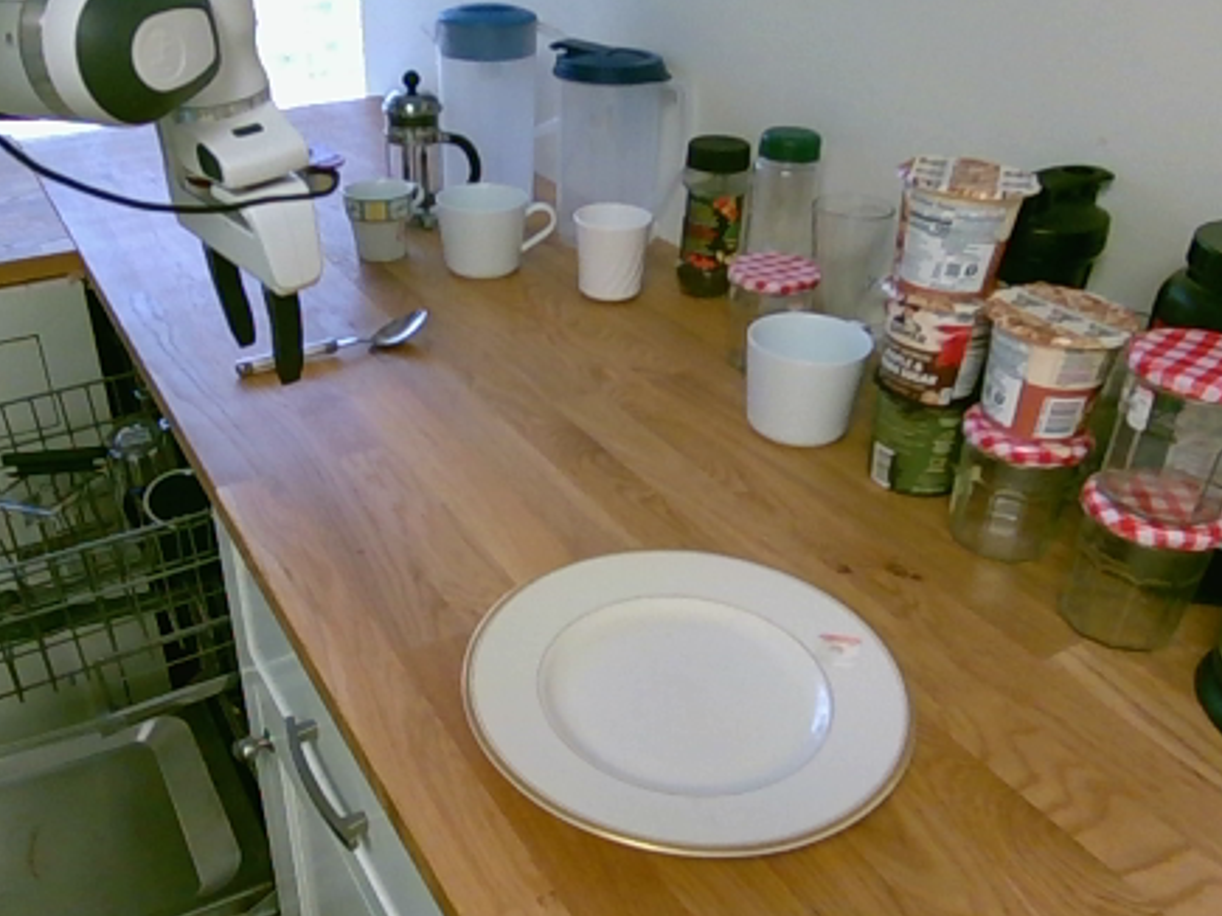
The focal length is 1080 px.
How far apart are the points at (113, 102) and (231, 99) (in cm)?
10.6
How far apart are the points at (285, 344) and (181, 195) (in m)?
0.15
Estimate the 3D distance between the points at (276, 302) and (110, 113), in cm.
18.7
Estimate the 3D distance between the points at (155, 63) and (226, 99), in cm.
8.5
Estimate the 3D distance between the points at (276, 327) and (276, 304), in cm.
2.0
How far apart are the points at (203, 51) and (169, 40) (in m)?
0.03
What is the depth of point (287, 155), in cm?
73.2
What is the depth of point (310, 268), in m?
0.76
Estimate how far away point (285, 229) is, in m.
0.74
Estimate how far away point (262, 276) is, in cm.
77.8
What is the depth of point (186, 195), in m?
0.85
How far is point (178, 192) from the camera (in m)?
0.86
